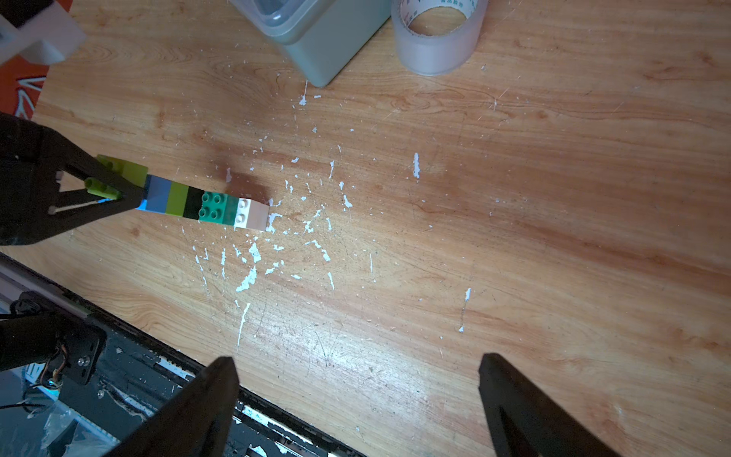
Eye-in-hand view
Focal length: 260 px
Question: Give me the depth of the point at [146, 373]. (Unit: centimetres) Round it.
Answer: ~35cm

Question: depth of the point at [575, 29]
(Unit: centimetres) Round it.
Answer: ~27cm

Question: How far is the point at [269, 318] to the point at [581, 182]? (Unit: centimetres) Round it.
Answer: ~37cm

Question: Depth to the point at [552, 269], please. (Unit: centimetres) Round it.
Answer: ~25cm

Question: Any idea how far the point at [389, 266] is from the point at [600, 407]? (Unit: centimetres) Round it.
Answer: ~22cm

